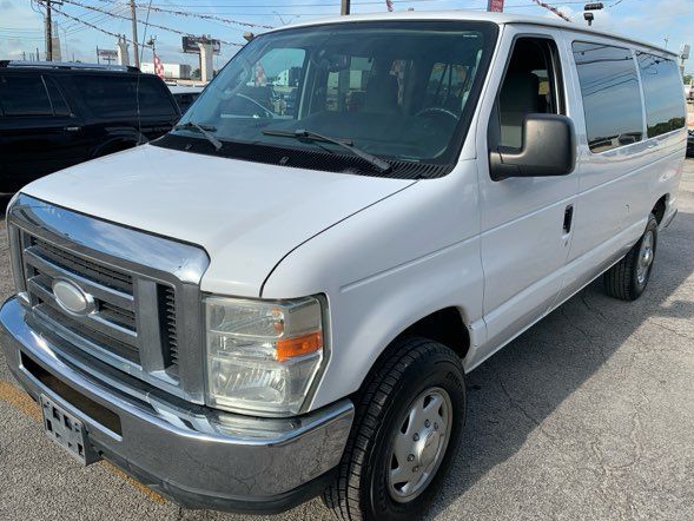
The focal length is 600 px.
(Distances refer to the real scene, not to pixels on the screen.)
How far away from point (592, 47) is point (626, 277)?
232 cm

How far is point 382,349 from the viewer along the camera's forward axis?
2.10 meters

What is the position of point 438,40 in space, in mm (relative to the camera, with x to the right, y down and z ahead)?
(440, -1052, 2854)

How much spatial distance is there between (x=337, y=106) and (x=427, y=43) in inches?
20.6

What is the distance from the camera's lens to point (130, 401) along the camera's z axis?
2016 mm

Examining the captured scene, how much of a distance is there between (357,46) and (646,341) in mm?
3170

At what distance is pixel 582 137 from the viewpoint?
3.40 metres

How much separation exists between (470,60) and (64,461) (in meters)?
2.68

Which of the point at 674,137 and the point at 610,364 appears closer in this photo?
the point at 610,364

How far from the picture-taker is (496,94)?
2653 millimetres

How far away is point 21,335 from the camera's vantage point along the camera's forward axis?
249cm

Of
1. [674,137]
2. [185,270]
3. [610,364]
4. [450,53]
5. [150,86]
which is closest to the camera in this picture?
[185,270]

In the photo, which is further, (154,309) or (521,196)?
(521,196)

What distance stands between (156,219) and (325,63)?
5.26ft

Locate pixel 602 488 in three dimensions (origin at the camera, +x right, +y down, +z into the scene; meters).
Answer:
(1.21, 1.08, 2.82)

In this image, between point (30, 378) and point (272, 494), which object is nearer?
point (272, 494)

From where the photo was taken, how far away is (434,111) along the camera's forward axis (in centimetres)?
268

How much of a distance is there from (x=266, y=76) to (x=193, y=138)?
25.3 inches

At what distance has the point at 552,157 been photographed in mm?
2433

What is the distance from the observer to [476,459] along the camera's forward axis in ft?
9.81

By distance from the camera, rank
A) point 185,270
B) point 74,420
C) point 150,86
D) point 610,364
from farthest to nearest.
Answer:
point 150,86 > point 610,364 > point 74,420 > point 185,270

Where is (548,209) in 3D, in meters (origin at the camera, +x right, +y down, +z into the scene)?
(1.04, -0.27, 3.09)

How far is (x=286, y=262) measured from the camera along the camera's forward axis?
1.81m
